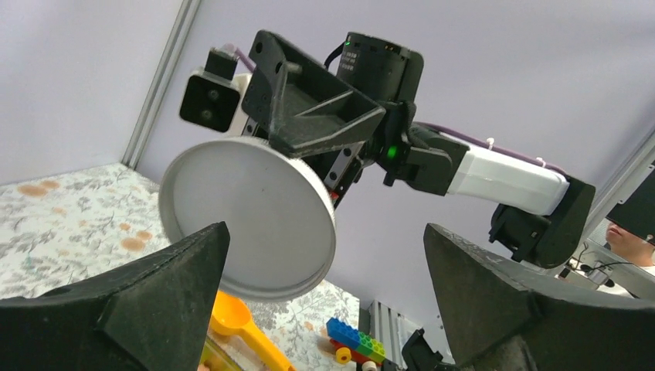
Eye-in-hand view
The round metal lid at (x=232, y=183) lies roughly 0.047 m from the fingertips.
